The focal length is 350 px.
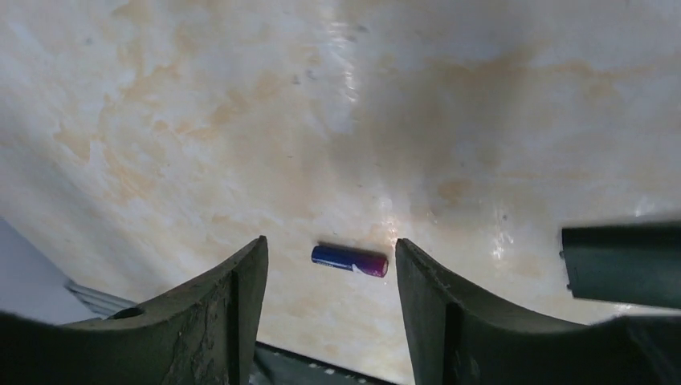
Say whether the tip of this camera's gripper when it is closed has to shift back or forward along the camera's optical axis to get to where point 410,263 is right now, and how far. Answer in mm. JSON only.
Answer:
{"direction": "back", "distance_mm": 31}

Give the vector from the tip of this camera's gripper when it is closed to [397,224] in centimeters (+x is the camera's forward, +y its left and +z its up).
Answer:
(1.8, -3.1, 0.6)

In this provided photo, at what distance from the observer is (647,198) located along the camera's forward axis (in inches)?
4.44

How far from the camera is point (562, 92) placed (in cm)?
10.3

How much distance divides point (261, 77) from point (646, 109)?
0.13 meters

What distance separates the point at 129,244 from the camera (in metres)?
0.33

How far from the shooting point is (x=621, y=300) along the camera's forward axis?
13.7 centimetres

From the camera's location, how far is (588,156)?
0.11 m

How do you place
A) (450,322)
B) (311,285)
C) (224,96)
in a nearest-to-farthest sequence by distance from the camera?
1. (450,322)
2. (224,96)
3. (311,285)

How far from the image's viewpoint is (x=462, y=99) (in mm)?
117

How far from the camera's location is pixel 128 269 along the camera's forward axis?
1.258 ft

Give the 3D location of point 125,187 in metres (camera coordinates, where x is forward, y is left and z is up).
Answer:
(0.258, 0.161, 0.006)

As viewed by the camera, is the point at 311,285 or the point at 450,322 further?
the point at 311,285

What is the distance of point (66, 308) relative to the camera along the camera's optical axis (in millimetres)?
574

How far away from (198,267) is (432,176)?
0.776 feet

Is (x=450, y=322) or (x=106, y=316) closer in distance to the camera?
(x=450, y=322)

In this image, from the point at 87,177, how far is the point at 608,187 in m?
0.33

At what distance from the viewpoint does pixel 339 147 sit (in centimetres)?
15.1

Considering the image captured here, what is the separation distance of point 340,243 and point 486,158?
3.80 inches

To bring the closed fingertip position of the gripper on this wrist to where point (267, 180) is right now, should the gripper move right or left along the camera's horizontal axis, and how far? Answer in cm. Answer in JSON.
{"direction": "left", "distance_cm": 3.5}

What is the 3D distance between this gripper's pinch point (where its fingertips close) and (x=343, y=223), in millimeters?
35

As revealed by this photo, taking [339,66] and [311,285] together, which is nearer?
[339,66]

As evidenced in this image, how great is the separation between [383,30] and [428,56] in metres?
0.02

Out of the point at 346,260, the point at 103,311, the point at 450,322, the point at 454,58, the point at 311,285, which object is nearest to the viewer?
the point at 450,322

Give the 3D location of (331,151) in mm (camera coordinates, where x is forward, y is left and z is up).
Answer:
(155, 4, 19)

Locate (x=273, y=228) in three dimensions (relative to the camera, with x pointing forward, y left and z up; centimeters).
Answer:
(21.3, 4.1, -2.0)
